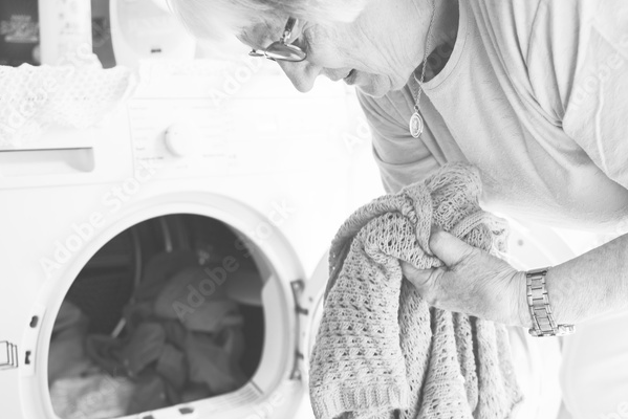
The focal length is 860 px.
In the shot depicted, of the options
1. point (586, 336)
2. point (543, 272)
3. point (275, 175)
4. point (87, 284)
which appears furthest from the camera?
point (87, 284)

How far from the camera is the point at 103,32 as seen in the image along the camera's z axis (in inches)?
66.1

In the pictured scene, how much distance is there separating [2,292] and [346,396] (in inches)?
22.3

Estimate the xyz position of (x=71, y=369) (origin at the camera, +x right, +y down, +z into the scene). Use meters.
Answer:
(-0.45, 0.30, 1.59)

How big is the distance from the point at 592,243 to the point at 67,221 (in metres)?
0.97

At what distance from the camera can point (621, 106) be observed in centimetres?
72

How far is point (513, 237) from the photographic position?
61.8 inches

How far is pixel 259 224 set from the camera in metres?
1.46

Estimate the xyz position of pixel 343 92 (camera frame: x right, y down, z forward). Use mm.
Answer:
(52, -203, 1516)

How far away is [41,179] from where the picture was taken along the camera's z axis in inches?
48.6

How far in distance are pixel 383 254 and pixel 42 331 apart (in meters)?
0.60

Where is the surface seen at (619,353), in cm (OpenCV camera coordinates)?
(43, 20, 120)

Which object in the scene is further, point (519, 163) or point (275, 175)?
point (275, 175)

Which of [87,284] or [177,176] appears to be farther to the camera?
[87,284]

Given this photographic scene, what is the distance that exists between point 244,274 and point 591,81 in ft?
3.45

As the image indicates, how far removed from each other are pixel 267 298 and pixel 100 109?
0.47 meters

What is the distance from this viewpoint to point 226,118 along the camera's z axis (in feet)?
4.57

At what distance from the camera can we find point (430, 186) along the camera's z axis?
36.8 inches

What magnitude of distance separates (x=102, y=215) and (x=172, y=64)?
266 millimetres

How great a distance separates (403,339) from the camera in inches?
37.8

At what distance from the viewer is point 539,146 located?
870 millimetres

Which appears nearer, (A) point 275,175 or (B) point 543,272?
(B) point 543,272

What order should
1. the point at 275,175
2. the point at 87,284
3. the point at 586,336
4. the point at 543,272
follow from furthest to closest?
the point at 87,284, the point at 275,175, the point at 586,336, the point at 543,272
